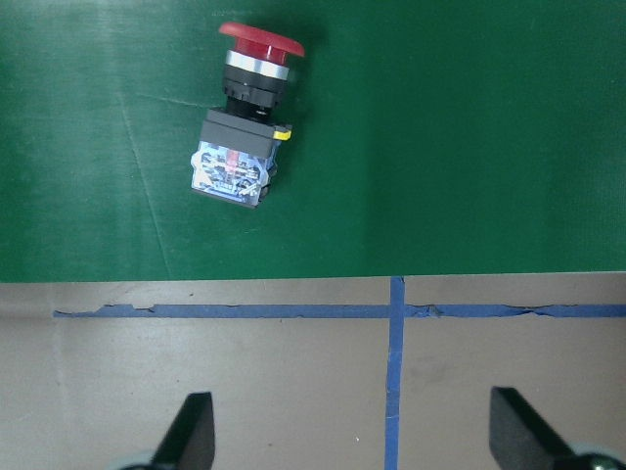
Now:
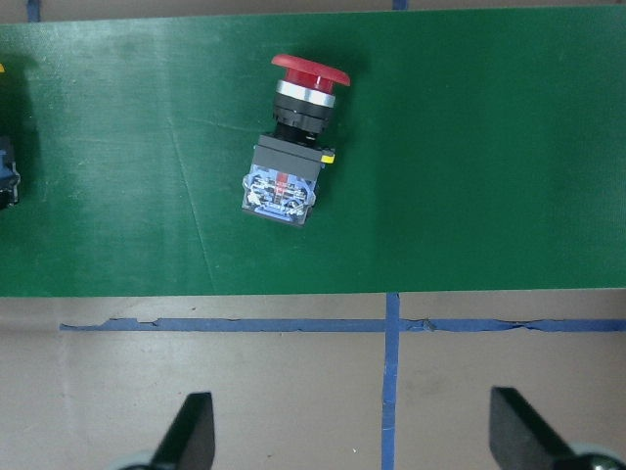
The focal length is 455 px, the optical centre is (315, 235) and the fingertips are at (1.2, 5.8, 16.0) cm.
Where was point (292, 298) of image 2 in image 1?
[293, 283]
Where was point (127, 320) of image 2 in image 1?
[123, 307]
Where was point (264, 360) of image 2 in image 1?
[264, 348]
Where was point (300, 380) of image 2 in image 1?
[302, 367]
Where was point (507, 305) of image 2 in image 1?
[515, 289]
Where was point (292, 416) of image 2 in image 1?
[294, 404]
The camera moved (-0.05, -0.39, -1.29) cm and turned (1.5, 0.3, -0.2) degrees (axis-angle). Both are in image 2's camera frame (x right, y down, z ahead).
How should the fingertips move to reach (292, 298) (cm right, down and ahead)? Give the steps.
Match in image 1: (293, 283)
Lens distortion: small
Without the rotation = (293, 283) rotated by (-1.5, -0.3, 0.2) degrees = (290, 295)
Parallax in y = 295 - 298 = -3 px, too small to triangulate
Depth by eye ≈ 33.7 cm
Right of the camera = (x - centre x) × depth / focal length = (292 - 315) × 33.7 / 455 = -1.7 cm
Down from the camera = (y - centre y) × depth / focal length = (298 - 235) × 33.7 / 455 = 4.7 cm
From the fingertips = (right, down, depth) - fingertips = (-1.7, 4.7, 33.7) - (1.2, 5.8, 16.0) = (-2.9, -1.1, 17.7) cm
Is that point where the fingertips would close? no
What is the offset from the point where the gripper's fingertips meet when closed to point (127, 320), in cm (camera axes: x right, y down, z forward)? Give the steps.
Match in image 1: (123, 307)
Lens distortion: small
Without the rotation = (123, 307) rotated by (-1.5, -0.3, 0.2) degrees = (119, 319)
Parallax in x = 119 - 127 = -8 px, too small to triangulate
Depth by eye ≈ 34.3 cm
Right of the camera = (x - centre x) × depth / focal length = (127 - 315) × 34.3 / 455 = -14.2 cm
Down from the camera = (y - centre y) × depth / focal length = (320 - 235) × 34.3 / 455 = 6.4 cm
From the fingertips = (right, down, depth) - fingertips = (-14.2, 6.4, 34.3) - (1.2, 5.8, 16.0) = (-15.4, 0.6, 18.3) cm
Is that point where the fingertips would close? no
